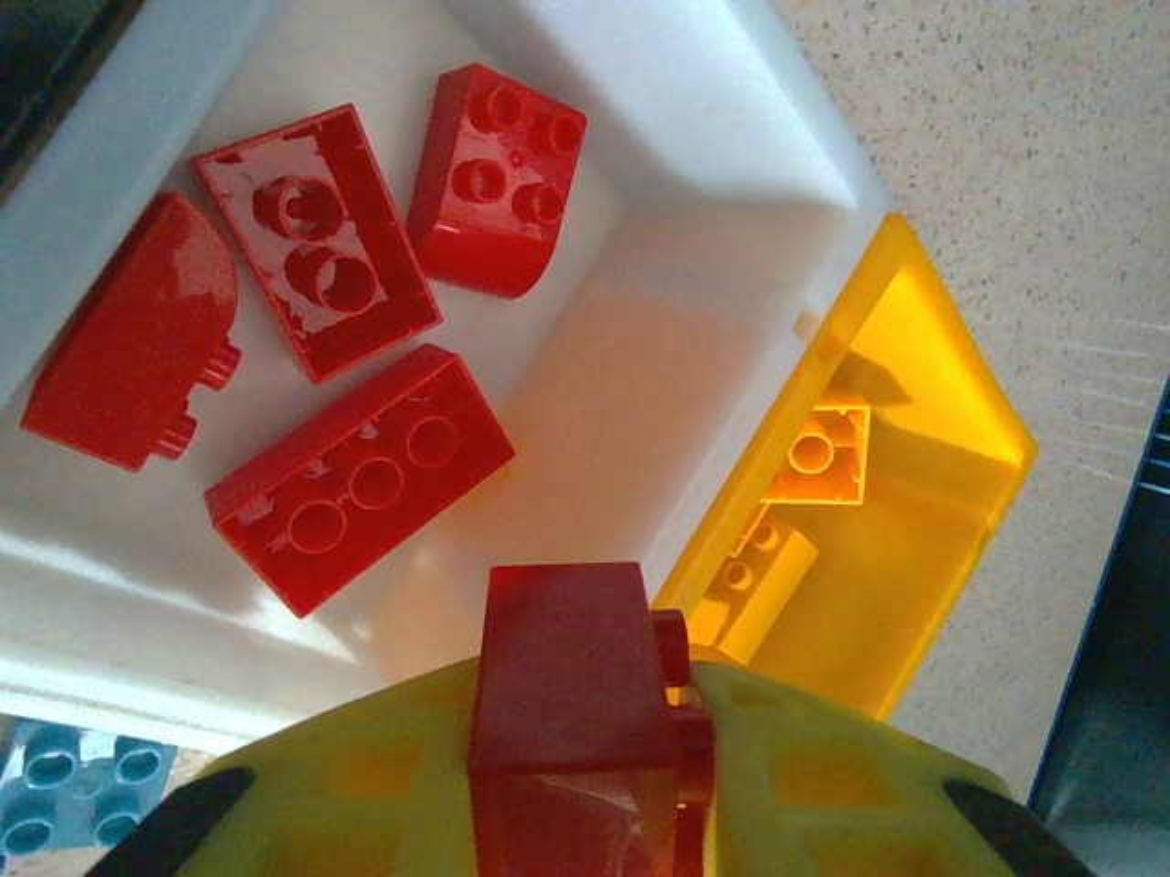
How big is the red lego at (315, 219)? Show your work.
Real span ≈ 4.7 cm
Edge pixels: (272, 132), (381, 349)
Apparent span = √((381 − 272)² + (349 − 132)²) = 243 px
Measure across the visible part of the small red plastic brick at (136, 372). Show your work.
Real span ≈ 4.5 cm
Edge pixels: (86, 452), (220, 239)
Apparent span = √((220 − 86)² + (452 − 239)²) = 252 px
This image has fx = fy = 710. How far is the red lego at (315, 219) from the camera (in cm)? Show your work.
Depth = focal length × real span ÷ apparent span = 710 × 4.7 ÷ 243 = 13.7 cm
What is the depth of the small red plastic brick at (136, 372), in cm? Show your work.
Depth = focal length × real span ÷ apparent span = 710 × 4.5 ÷ 252 = 12.7 cm
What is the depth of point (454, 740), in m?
0.069
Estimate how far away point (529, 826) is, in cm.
6.8
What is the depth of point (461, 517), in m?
0.193
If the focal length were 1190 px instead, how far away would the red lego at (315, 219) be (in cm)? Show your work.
Depth = focal length × real span ÷ apparent span = 1190 × 4.7 ÷ 243 = 23.0 cm
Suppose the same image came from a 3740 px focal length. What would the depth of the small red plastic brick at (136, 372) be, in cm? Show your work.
Depth = focal length × real span ÷ apparent span = 3740 × 4.5 ÷ 252 = 66.8 cm
